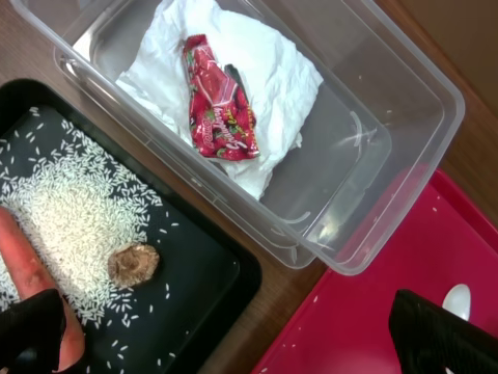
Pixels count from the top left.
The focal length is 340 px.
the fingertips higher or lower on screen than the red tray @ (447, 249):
lower
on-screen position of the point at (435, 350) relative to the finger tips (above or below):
below
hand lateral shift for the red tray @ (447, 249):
right by 26 centimetres
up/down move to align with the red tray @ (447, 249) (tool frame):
down by 17 centimetres
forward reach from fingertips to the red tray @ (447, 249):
25 centimetres
